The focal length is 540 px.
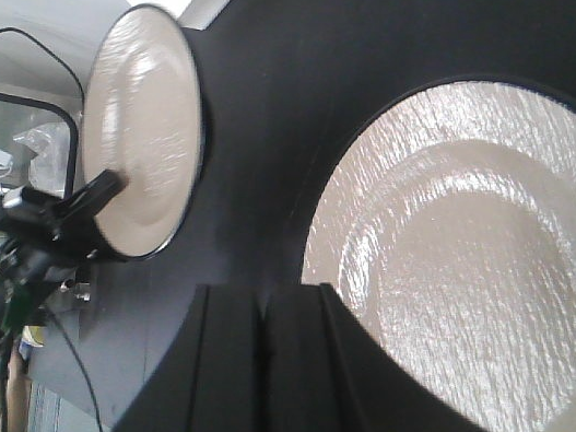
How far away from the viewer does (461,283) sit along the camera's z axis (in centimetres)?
26.9

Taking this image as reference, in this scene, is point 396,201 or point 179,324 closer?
point 396,201

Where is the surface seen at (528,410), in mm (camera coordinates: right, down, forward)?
(99, 80, 236)

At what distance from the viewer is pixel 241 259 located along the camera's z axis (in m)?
0.522

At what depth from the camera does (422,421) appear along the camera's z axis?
0.072 m

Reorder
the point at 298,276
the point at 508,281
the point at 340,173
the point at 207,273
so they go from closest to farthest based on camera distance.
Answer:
the point at 508,281
the point at 340,173
the point at 298,276
the point at 207,273

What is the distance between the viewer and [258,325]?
0.323ft

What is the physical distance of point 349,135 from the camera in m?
0.404

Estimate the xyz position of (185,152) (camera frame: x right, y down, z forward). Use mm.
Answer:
(-76, -47, 395)

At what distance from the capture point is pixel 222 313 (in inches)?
3.94

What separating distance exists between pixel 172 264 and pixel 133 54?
0.967 ft

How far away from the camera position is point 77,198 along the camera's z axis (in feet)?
1.565

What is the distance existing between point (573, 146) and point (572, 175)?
0.037ft

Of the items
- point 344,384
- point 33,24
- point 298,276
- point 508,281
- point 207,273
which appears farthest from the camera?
point 33,24

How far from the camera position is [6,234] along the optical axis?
463mm

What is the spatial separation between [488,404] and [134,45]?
369 millimetres

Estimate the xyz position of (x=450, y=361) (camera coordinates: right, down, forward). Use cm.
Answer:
(7.9, 7.0, 27.3)

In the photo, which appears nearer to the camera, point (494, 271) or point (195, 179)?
point (494, 271)

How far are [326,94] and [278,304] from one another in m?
0.353

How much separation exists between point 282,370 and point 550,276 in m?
0.176

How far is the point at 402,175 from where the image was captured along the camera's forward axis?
0.965ft

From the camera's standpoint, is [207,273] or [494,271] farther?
[207,273]

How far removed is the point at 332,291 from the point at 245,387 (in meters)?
0.034
